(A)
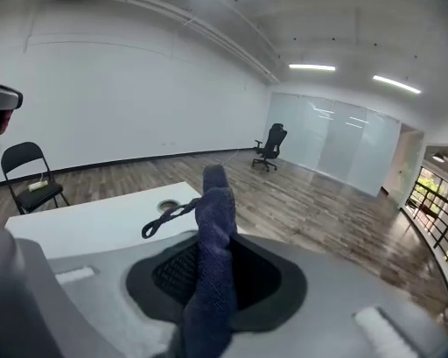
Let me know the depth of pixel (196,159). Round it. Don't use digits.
Two hundred eighty-five centimetres
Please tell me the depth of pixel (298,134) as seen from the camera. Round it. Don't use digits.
Three hundred sixty-three centimetres
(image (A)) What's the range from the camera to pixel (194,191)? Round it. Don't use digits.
Forty-three centimetres
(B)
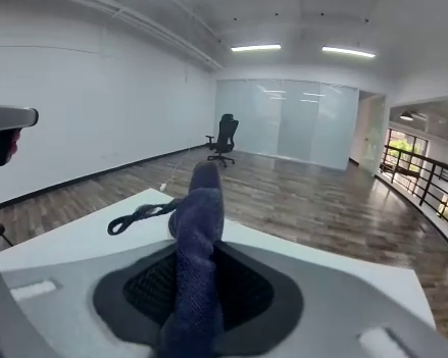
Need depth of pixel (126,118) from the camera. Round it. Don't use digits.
Two hundred thirty-three centimetres
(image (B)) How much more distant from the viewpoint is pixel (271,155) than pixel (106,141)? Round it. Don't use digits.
Two hundred twenty-one centimetres
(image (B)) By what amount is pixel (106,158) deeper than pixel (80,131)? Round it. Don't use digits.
Fifty-two centimetres
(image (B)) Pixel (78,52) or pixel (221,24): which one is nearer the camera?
Pixel (78,52)
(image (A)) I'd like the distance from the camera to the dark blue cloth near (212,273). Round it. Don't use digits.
Eight centimetres
